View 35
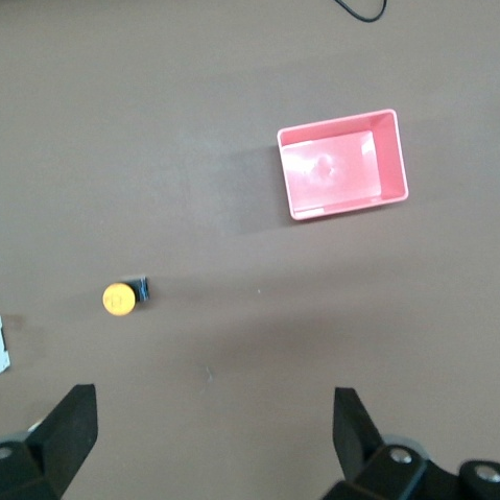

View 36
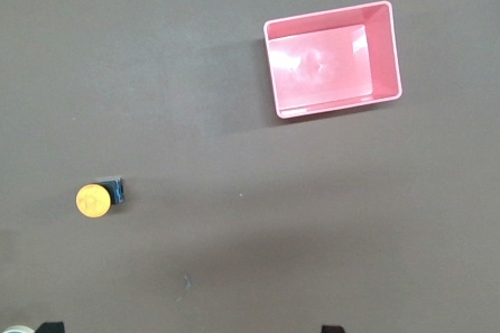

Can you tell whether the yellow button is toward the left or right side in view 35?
left
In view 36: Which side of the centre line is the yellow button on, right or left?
left
